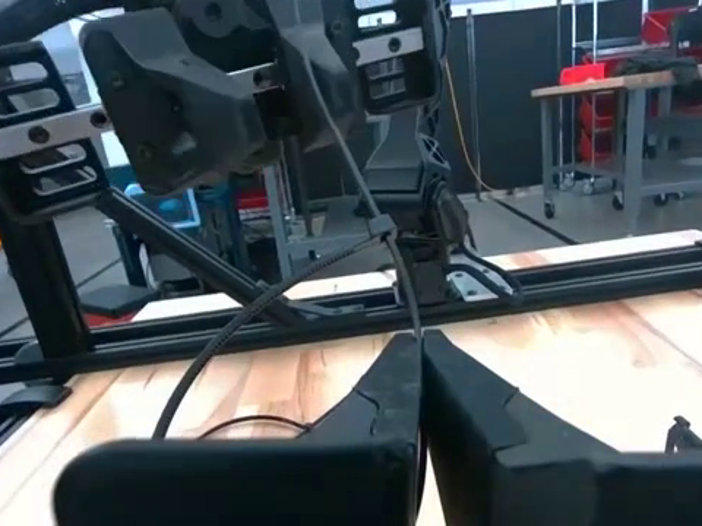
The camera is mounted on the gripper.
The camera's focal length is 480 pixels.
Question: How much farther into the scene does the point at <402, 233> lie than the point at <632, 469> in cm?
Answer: 41.1 centimeters.

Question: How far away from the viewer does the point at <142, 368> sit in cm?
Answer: 46.6 centimeters.

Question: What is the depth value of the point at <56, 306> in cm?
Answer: 45.2 centimeters.

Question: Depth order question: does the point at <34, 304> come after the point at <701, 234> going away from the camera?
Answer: No.

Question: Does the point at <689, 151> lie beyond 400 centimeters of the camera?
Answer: No.

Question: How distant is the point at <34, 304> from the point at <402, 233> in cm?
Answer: 34.8 centimeters.

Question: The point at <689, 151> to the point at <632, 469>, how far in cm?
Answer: 374.7 centimeters.

